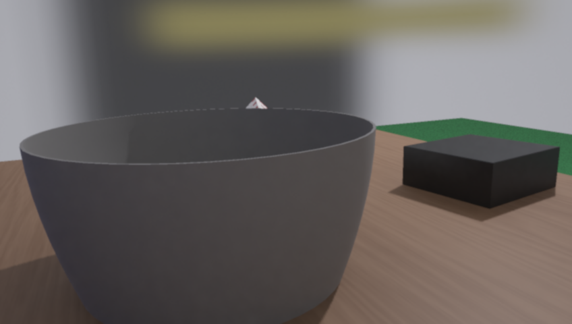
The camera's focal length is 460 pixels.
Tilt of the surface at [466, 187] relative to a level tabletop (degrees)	90
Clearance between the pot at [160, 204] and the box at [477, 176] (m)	0.171
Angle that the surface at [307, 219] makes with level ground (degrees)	81
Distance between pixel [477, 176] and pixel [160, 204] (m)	0.372
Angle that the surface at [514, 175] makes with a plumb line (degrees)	0
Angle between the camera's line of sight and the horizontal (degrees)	13
